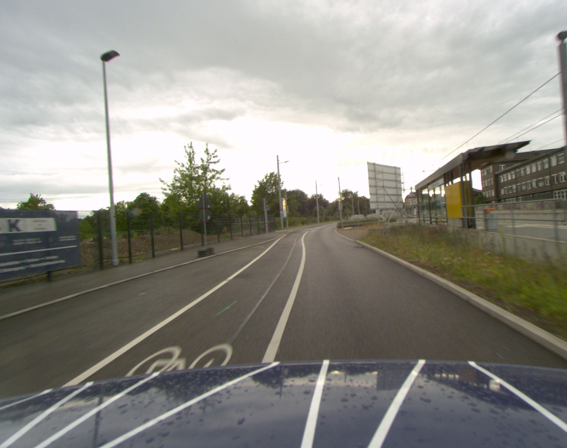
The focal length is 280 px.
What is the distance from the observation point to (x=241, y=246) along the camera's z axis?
18104 mm

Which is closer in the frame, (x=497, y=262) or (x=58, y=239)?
(x=497, y=262)

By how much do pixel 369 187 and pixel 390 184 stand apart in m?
2.53

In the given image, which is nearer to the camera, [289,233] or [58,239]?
[58,239]

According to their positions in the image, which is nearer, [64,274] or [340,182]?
[64,274]

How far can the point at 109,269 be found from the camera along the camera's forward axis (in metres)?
11.6

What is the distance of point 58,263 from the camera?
942cm

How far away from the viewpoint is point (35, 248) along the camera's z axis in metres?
8.88

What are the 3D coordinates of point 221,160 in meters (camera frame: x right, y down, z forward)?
(-8.39, -9.06, 42.01)

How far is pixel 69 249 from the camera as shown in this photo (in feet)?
32.1

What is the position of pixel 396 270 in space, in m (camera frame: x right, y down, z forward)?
(3.32, 1.37, 7.86)

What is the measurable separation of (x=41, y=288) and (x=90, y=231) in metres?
2.49

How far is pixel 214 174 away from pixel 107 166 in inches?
1093

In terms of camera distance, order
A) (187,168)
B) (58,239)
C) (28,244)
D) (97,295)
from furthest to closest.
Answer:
(187,168) → (58,239) → (28,244) → (97,295)

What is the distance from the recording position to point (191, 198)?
1570 inches

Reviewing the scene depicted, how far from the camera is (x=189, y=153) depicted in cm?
4105

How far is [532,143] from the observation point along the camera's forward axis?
8.99 meters

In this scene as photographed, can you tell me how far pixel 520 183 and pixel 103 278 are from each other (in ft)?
297

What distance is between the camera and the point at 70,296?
7775mm

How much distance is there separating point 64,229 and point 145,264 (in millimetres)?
3375

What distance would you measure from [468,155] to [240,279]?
369 inches

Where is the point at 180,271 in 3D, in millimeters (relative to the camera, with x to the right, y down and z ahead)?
(-3469, 1660, 10626)

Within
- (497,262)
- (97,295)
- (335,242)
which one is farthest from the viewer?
(335,242)
